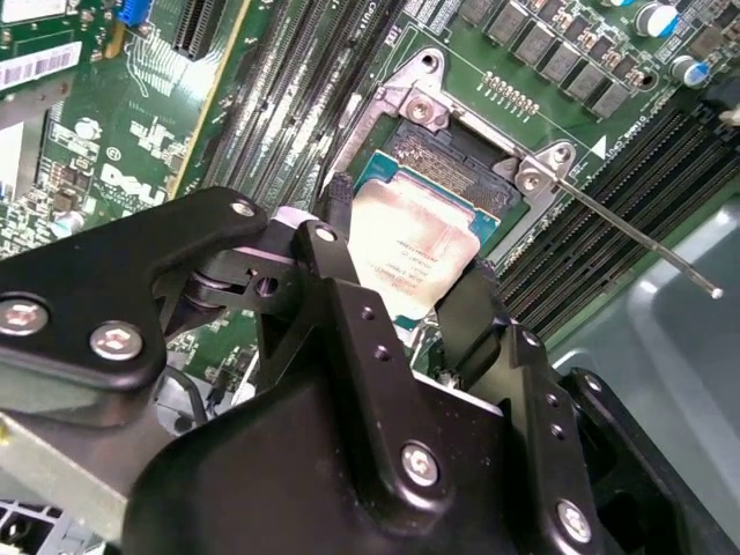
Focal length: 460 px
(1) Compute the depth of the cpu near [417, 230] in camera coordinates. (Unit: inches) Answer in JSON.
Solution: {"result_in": 5.6}
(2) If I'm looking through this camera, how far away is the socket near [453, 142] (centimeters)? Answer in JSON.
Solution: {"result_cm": 15.9}
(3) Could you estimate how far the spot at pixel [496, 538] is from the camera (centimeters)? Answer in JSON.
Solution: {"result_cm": 6.6}
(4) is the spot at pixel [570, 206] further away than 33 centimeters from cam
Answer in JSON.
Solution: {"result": false}
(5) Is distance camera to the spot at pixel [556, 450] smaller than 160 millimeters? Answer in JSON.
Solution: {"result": true}
